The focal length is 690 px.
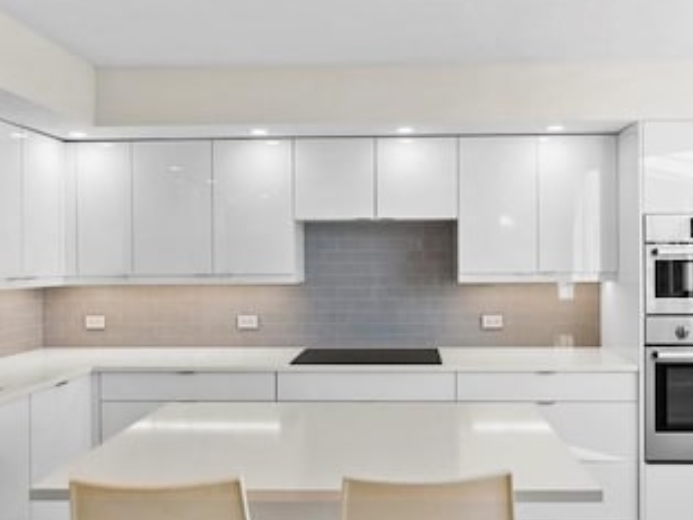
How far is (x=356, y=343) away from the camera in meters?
4.34

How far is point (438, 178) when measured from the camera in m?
3.92

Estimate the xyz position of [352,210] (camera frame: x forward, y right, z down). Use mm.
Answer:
(3969, 42, -285)

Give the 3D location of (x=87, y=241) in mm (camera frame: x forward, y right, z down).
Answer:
(4126, -1488, -109)

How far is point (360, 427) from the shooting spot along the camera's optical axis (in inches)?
93.1

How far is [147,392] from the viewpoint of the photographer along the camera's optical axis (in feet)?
12.5

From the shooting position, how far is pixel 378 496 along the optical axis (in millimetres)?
1479

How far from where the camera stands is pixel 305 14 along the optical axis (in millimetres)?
2889

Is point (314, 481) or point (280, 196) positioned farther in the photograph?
point (280, 196)

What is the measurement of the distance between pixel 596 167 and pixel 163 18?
241cm

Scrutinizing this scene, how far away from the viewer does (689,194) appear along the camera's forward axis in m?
3.48

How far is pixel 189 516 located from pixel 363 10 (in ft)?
6.86

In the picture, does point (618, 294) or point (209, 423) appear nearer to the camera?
point (209, 423)

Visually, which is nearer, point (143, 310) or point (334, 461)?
point (334, 461)

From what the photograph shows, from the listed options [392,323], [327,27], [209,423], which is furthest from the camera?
[392,323]

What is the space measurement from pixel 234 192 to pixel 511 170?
159 centimetres

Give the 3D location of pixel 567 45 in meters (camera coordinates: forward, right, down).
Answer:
(3.27, 1.07, -1.03)

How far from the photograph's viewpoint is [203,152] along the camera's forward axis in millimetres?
4054

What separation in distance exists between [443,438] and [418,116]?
6.53ft

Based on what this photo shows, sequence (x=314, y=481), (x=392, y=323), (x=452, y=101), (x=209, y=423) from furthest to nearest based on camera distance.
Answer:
(x=392, y=323), (x=452, y=101), (x=209, y=423), (x=314, y=481)

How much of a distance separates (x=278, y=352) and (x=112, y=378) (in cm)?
96

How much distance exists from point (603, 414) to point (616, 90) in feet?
5.55

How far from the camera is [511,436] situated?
218 cm
